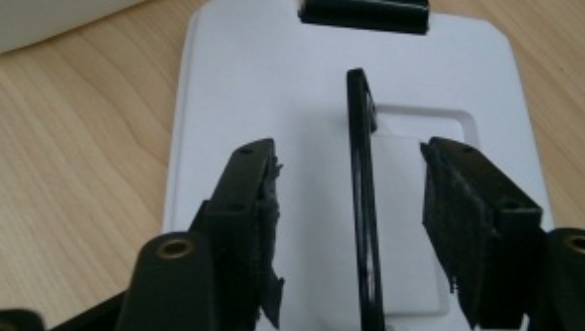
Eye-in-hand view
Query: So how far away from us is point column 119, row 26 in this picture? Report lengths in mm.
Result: 233 millimeters
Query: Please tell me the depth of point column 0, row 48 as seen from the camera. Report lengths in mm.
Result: 208 millimeters
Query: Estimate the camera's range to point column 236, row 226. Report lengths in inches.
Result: 3.0 inches
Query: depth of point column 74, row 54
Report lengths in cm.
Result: 22.4 centimeters
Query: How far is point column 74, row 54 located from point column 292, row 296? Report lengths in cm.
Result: 16.4 centimeters
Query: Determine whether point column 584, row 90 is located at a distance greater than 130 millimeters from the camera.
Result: Yep
